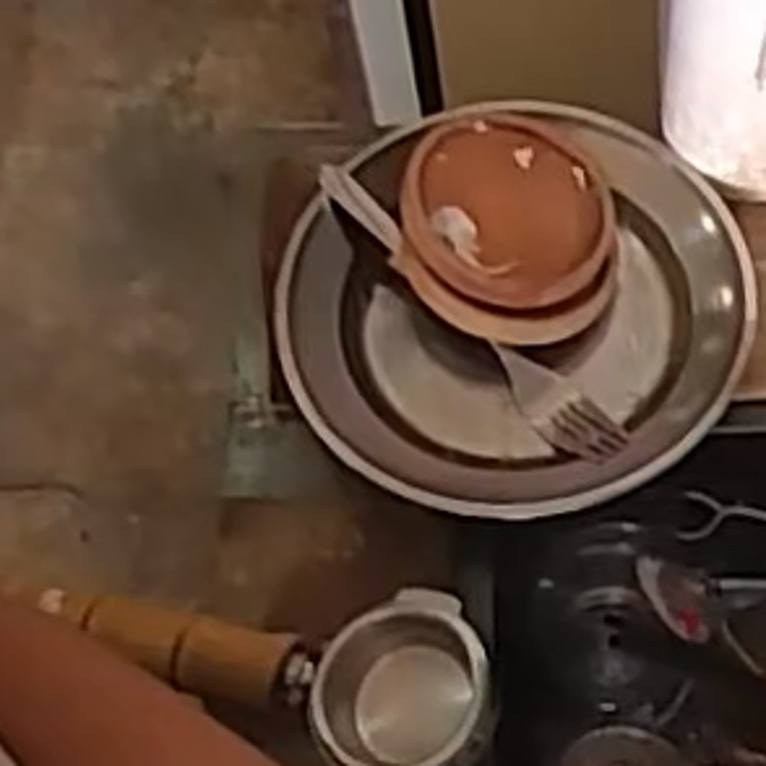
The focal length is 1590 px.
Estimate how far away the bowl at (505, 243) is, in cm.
73.7
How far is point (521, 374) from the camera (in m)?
0.722
